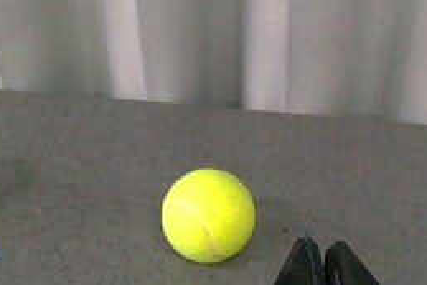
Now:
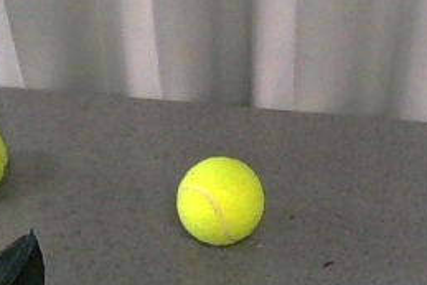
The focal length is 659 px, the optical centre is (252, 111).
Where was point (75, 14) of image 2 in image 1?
[55, 11]
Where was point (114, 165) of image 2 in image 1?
[96, 174]
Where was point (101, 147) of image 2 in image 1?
[83, 154]
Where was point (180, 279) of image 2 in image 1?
out of view
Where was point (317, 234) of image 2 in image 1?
hidden
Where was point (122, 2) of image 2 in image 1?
out of view
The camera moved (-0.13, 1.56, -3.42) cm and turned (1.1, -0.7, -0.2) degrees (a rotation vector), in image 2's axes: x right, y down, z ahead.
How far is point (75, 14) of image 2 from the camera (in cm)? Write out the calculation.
In image 1: (55, 11)
Lens distortion: small
With the camera's turn undone = (55, 11) rotated by (-1.1, 0.7, 0.2) degrees = (65, 24)
Shift in x = 65 - 75 = -10 px
Pixels from centre = 65 - 252 = -187 px
Depth = (focal length * move right - pixels from centre * move ahead) / shift = (659 * (-0.13) - (-187) * (-3.42)) / (-10) = (-85.67 - 639.54) / (-10) = -725.21 / (-10) = 72.5 cm
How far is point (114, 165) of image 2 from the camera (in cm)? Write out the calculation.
In image 1: (96, 174)
Lens distortion: small
With the camera's turn undone = (96, 174) rotated by (-1.1, 0.7, 0.2) degrees = (104, 186)
Shift in y = 186 - 165 = 21 px
Pixels from centre = 186 - 111 = 75 px
Depth = (focal length * move down - pixels from centre * move ahead) / shift = (659 * 1.56 - 75 * (-3.42)) / 21 = (1028.04 - (-256.5)) / 21 = 1284.54 / 21 = 61.2 cm
